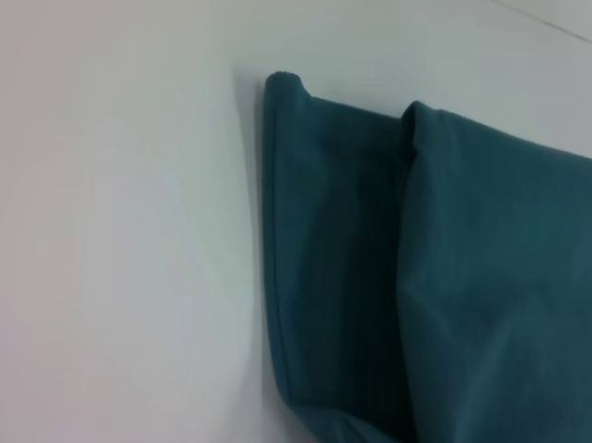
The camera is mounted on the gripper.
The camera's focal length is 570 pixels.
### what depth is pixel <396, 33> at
32.2 cm

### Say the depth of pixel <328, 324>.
22.4 cm

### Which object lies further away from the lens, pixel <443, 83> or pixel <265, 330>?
pixel <443, 83>

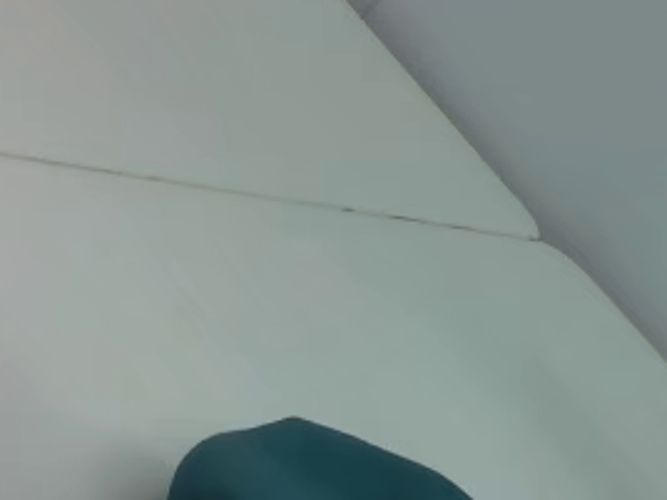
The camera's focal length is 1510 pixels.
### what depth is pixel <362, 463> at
43.4 cm

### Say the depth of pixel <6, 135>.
50.9 cm

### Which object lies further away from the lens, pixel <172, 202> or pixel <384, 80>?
pixel <384, 80>

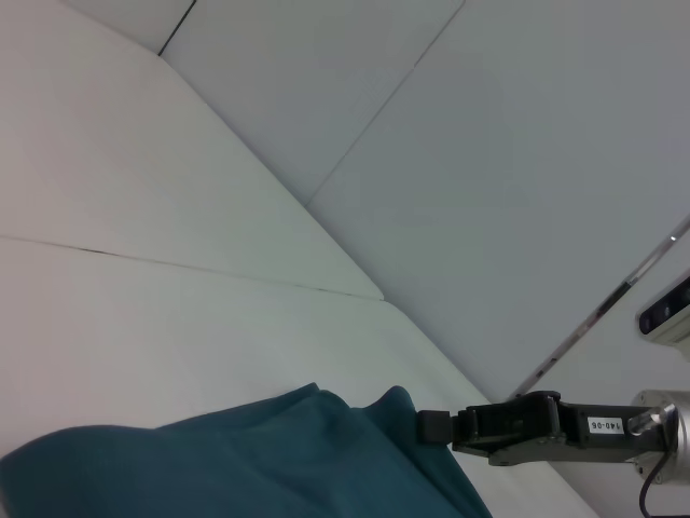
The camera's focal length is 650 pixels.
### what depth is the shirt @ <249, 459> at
35.3 cm

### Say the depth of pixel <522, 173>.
78.5 cm

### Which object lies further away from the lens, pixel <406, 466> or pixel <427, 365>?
pixel <427, 365>

